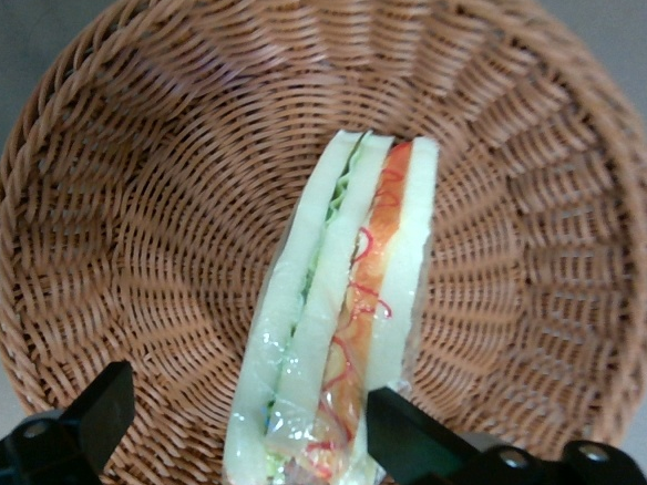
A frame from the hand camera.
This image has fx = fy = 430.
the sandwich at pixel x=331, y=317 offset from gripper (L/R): 0.023 m right.
